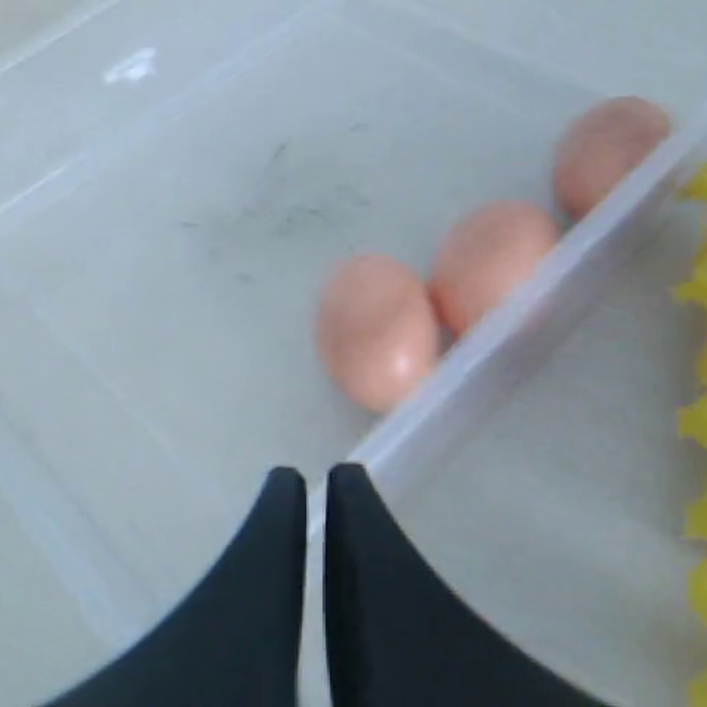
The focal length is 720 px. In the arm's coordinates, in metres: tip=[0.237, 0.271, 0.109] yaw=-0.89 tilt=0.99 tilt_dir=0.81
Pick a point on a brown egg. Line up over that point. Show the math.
Brown egg: at (611, 139)
Going straight down, the gripper lands at: (380, 660)
Gap right in the picture ≈ 0.094 m
Gap up in the picture ≈ 0.167 m
Picture right, in the arm's axes = (cos(yaw), sin(yaw)) = (cos(-0.89), sin(-0.89)) = (0.629, -0.777)
Picture up, in the arm's axes = (-sin(yaw), cos(yaw)) = (0.777, 0.629)
Move = gap right * picture right + gap up * picture up = 0.094 * (0.629, -0.777) + 0.167 * (0.777, 0.629) = (0.189, 0.032) m
New position = tip + move = (0.237, 0.271) + (0.189, 0.032) = (0.426, 0.303) m
Distance to move = sqrt(0.189^2 + 0.032^2) = 0.192 m
Already lined up (within 0.02 m)? 0.192 >= 0.02, so no
